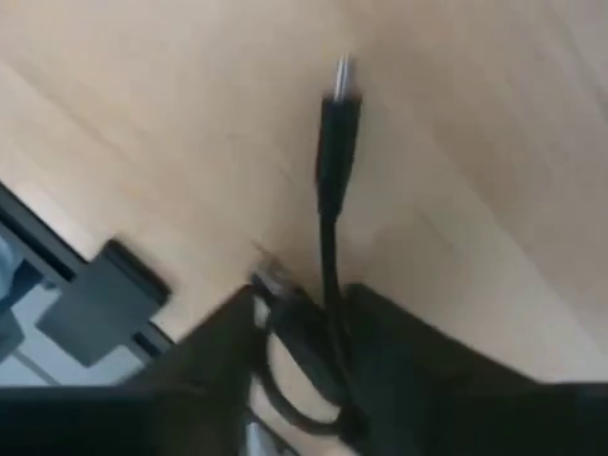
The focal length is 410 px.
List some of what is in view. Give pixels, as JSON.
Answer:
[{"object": "cord", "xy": [332, 274]}, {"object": "thin black USB cable", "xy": [337, 139]}]

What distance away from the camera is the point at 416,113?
0.08 meters

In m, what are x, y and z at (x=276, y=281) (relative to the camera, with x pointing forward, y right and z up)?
(0.098, -0.007, -0.013)

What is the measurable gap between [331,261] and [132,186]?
0.05m

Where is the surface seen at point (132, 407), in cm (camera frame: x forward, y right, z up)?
(3.4, -1.5, -1.5)

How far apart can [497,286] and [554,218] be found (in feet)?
0.06

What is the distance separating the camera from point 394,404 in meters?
0.07

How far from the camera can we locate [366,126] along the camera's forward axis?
3.05 inches

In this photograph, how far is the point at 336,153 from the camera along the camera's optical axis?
0.08 metres

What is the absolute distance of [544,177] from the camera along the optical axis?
0.260 ft

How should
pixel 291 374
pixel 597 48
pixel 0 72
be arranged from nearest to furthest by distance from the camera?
pixel 597 48
pixel 0 72
pixel 291 374

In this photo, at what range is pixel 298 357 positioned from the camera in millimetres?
101

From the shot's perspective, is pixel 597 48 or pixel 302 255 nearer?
pixel 597 48

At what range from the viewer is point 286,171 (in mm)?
85

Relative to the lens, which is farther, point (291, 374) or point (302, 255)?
point (291, 374)

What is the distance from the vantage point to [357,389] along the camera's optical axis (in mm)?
94

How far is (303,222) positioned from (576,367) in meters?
0.07

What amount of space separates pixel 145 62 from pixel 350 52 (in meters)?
0.04
